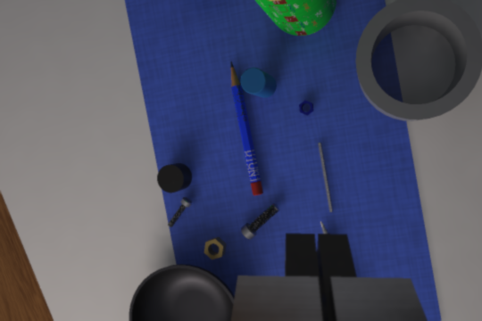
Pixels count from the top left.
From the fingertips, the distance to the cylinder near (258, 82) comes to 0.27 meters.
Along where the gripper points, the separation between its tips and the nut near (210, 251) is 0.26 meters.
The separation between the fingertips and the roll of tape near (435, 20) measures 0.30 meters.
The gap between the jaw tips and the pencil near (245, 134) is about 0.31 meters.
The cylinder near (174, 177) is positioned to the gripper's left.
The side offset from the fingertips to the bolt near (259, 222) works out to 0.03 meters left.
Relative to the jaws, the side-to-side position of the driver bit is 0.03 meters right.
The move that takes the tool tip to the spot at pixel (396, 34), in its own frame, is 0.09 meters right, 0.02 meters up and 0.31 meters forward.
